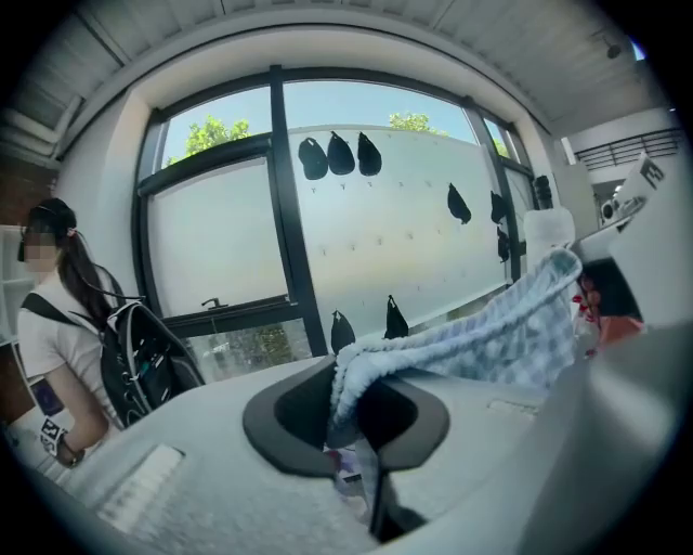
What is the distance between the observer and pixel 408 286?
89.8 cm

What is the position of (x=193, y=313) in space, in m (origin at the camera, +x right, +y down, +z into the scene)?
(-0.729, 0.198, 0.635)

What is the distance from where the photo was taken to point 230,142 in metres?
0.601

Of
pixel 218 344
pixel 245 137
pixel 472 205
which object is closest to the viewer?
pixel 245 137

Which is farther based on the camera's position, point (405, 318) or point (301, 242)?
point (405, 318)

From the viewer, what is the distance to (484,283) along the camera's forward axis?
1.015 meters

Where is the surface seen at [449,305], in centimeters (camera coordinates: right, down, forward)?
(73.9, 20.9, 96.4)

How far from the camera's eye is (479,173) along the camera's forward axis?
3.085 feet

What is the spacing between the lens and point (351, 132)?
2.507 ft

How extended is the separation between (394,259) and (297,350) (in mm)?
713

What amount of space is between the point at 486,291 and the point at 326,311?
1.247 meters

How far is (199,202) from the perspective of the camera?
631mm

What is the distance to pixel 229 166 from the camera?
0.646 meters

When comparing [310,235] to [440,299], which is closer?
[310,235]

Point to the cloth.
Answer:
[478, 340]

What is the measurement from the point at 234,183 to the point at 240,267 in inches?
16.46

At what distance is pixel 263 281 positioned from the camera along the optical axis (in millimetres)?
706

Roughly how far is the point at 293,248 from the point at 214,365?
90.6 centimetres
